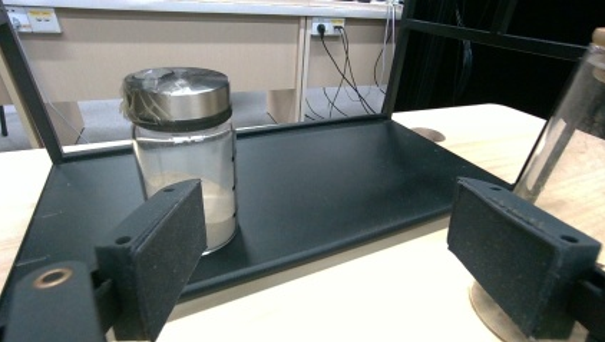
Check whether the surface at [409, 106] lies at a greater depth than the surface at [536, 29]. Return JSON. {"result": true}
how about the surface at [498, 243], is it farther than 5 cm from the camera
Return JSON. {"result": true}
please estimate depth for the surface at [169, 83]
Give it in centimetres. Round it. Return JSON. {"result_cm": 16}
I want to know how far the surface at [565, 65] is from the camera. Give it in centimetres. Round it. Return JSON. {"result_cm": 99}
